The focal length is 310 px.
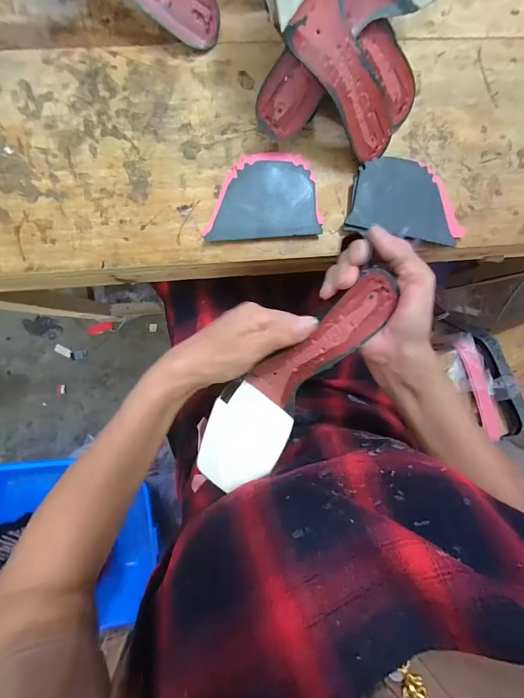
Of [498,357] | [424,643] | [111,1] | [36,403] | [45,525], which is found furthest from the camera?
[36,403]

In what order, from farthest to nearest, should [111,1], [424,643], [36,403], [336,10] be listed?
[36,403], [111,1], [336,10], [424,643]

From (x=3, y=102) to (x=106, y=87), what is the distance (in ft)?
0.37

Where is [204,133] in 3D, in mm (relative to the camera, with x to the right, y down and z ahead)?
(-65, -243, 346)

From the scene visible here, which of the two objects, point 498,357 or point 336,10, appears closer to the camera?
point 336,10

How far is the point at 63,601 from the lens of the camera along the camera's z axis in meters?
0.21

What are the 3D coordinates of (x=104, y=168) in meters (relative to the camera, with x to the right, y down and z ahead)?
(-0.176, -0.202, 0.343)

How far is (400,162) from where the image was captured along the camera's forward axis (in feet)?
1.15

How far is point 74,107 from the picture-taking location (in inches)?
13.35

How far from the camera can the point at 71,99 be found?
339 millimetres

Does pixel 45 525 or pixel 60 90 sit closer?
pixel 45 525

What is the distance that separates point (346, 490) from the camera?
0.20 m

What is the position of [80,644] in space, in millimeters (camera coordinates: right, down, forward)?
(-107, 173, 179)

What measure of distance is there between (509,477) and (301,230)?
321 mm

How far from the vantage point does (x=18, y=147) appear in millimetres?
336

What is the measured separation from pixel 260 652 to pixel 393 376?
0.21 meters

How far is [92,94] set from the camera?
1.115 ft

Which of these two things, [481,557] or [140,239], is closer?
[481,557]

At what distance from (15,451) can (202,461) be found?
3.524 ft

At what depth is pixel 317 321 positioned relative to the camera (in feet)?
0.83

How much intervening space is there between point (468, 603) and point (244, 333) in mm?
199

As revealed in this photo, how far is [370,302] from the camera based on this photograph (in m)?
0.27

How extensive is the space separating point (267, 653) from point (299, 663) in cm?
1.5
